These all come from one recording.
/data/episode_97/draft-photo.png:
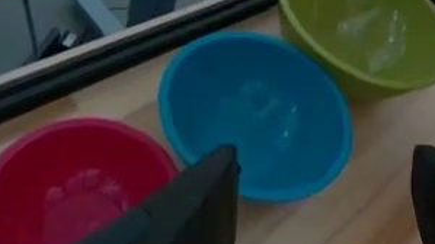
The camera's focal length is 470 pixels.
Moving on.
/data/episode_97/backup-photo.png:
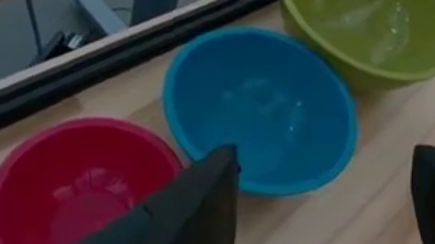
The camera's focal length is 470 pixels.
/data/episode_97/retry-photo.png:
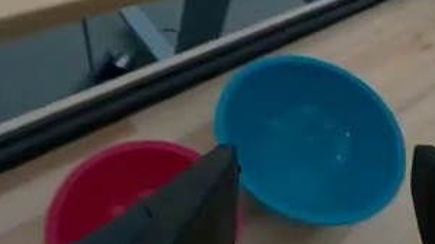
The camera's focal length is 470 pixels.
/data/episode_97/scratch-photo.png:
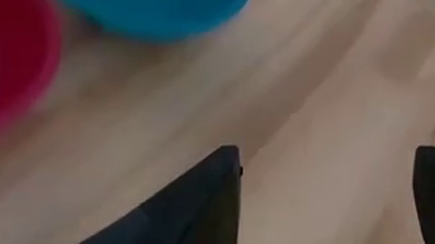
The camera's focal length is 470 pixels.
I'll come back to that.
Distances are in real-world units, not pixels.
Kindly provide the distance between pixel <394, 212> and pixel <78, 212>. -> About 24.8cm.
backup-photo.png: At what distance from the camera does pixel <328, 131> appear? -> About 38.8cm.
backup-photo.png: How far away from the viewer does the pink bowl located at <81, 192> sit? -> About 35.4cm.
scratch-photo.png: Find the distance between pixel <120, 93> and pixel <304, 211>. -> About 16.2cm.
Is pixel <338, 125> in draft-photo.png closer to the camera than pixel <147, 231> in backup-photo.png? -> Nope.
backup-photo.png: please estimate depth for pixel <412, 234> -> About 40.5cm.
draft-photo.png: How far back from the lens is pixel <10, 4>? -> About 141.8cm.
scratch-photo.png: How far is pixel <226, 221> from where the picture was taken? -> About 9.4cm.
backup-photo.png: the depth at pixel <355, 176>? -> About 43.0cm.
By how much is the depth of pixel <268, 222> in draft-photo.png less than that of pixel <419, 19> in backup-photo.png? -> 9.6cm.
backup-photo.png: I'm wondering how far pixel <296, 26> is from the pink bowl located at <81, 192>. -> About 22.1cm.
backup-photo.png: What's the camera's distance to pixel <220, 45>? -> About 40.1cm.
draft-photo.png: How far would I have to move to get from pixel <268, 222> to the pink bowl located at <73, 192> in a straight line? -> About 15.0cm.
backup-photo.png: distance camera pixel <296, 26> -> About 41.4cm.
